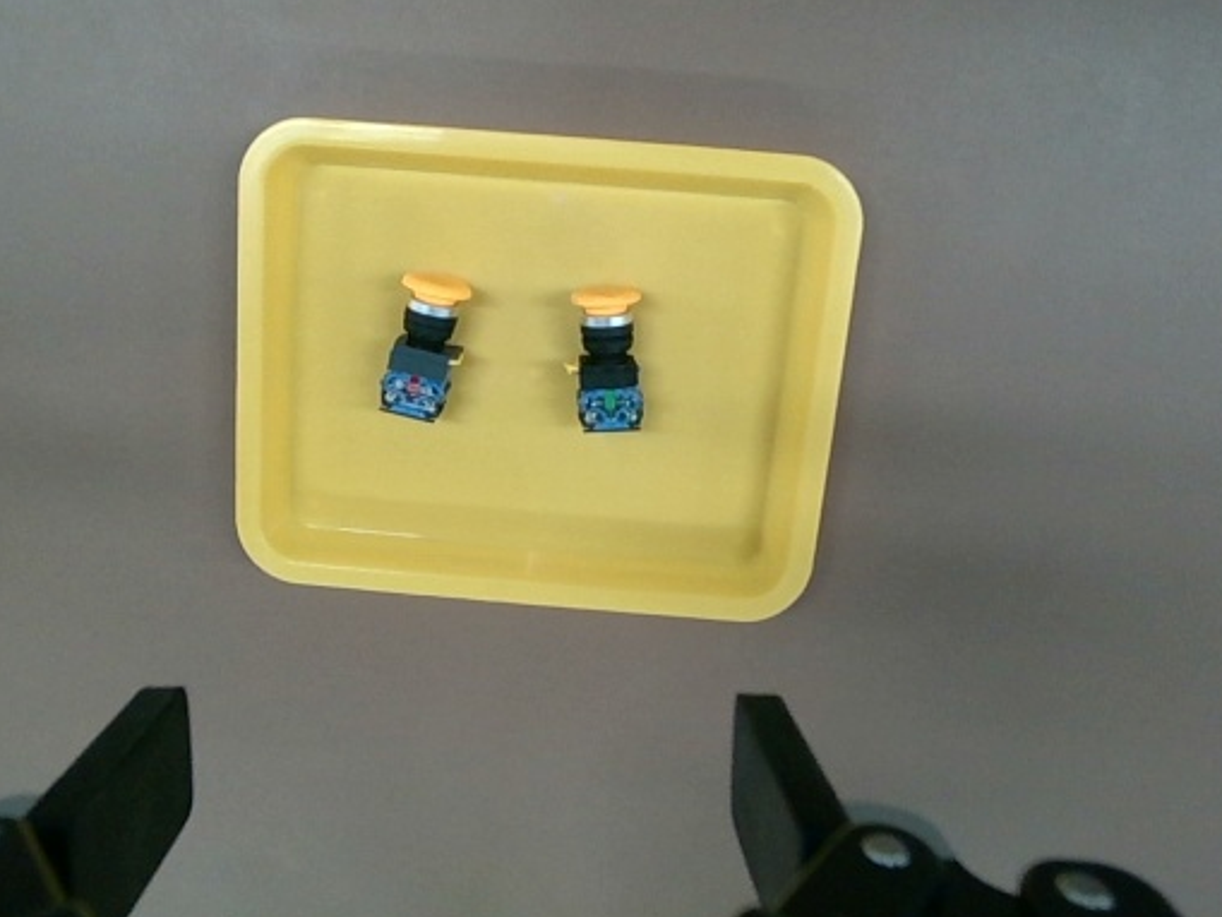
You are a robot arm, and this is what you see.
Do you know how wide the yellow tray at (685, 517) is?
33.2 cm
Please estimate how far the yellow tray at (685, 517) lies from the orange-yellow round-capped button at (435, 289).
20.2 cm
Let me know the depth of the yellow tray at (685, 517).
55.9 cm
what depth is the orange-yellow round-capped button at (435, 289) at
50.9 cm
